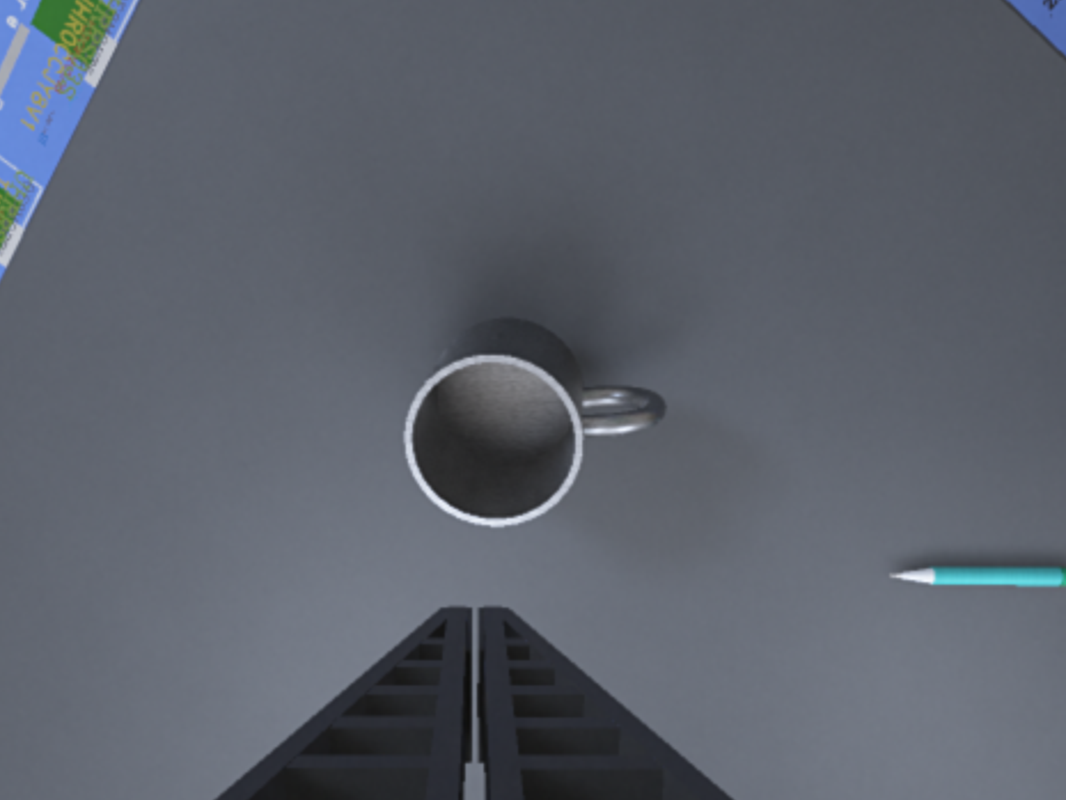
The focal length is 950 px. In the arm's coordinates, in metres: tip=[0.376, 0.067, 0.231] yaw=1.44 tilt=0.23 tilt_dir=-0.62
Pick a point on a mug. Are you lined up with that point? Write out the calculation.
Mug: pixel (512, 422)
Going straight down, the gripper lands at: (549, 309)
Offset right in the image ≈ -0.016 m
Offset up in the image ≈ -0.056 m
Image right, in the arm's axes = (cos(yaw), sin(yaw)) = (cos(1.44), sin(1.44)) = (0.130, 0.991)
Image up, in the arm's axes = (-sin(yaw), cos(yaw)) = (-0.991, 0.130)
Move = offset right × image right + offset up × image up = -0.016 × (0.130, 0.991) + (-0.056) × (-0.991, 0.130) = (0.053, -0.023) m
New position = tip + move = (0.376, 0.067) + (0.053, -0.023) = (0.429, 0.044) m
Length of the move = √(0.053² + (-0.023)²) = 0.058 m
Lined up (within 0.02 m)? 0.058 ≥ 0.02, so no
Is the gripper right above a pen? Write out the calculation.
Pen: pixel (991, 576)
Going straight down, the gripper lands at: (549, 309)
Offset right in the image ≈ 0.224 m
Offset up in the image ≈ -0.126 m
Image right, in the arm's axes = (cos(yaw), sin(yaw)) = (cos(1.44), sin(1.44)) = (0.130, 0.991)
Image up, in the arm's axes = (-sin(yaw), cos(yaw)) = (-0.991, 0.130)
Move = offset right × image right + offset up × image up = 0.224 × (0.130, 0.991) + (-0.126) × (-0.991, 0.130) = (0.154, 0.206) m
New position = tip + move = (0.376, 0.067) + (0.154, 0.206) = (0.530, 0.273) m
Length of the move = √(0.154² + 0.206²) = 0.257 m
Lined up (within 0.02 m)? 0.257 ≥ 0.02, so no
